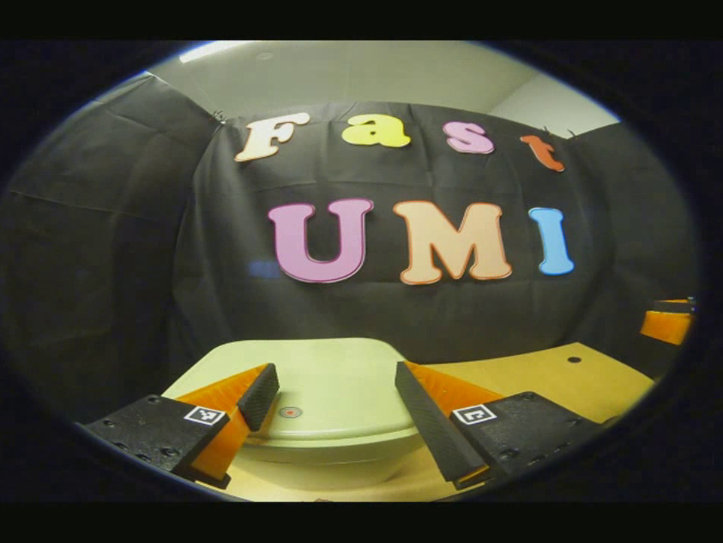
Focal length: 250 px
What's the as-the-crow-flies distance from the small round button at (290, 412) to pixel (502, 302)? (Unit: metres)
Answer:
~0.730 metres
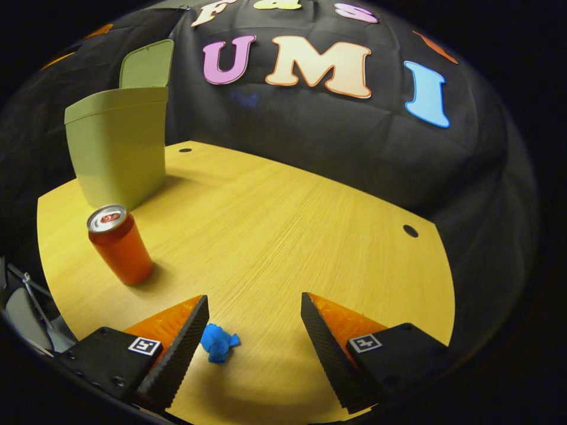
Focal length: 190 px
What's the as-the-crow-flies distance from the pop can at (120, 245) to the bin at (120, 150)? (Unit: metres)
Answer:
~0.222 metres
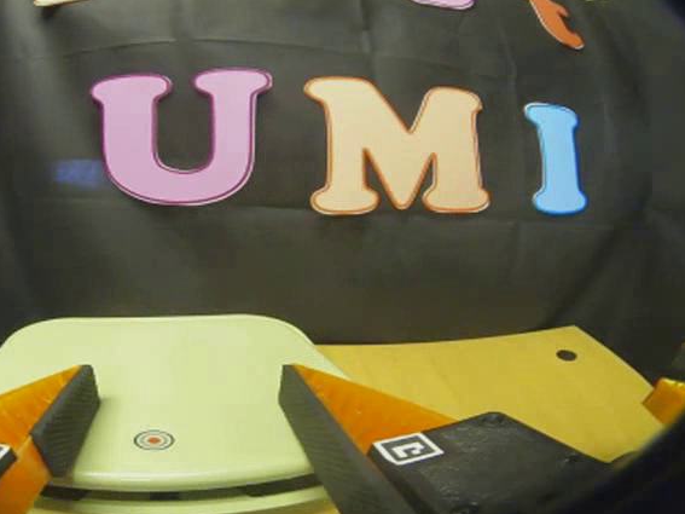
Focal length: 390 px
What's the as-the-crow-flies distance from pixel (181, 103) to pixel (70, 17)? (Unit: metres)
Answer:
~0.337 metres
